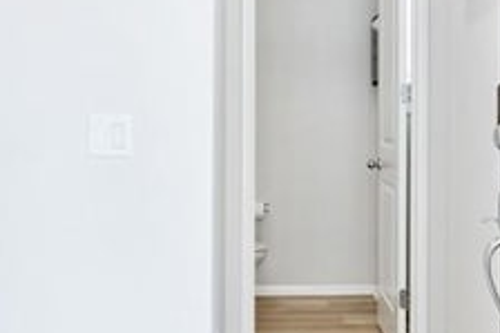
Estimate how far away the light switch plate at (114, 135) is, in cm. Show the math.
Opposite edges: (88, 135), (134, 135)
Physical size ≈ 12.4 cm
Size in pixels = 134 − 88 = 46 px
Focal length ≈ 850 px
Depth = focal length × physical size / size in pixels = 850 × 12.4 / 46 = 229.1 cm
